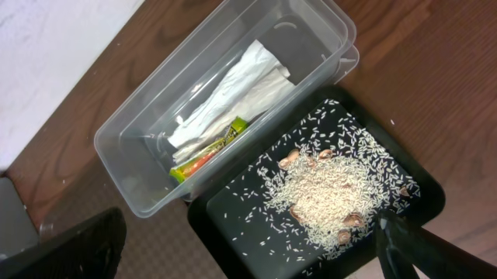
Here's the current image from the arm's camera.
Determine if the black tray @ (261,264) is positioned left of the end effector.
nope
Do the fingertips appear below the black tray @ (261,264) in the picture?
nope
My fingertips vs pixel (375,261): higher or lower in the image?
higher
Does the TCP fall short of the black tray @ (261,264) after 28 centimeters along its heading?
nope
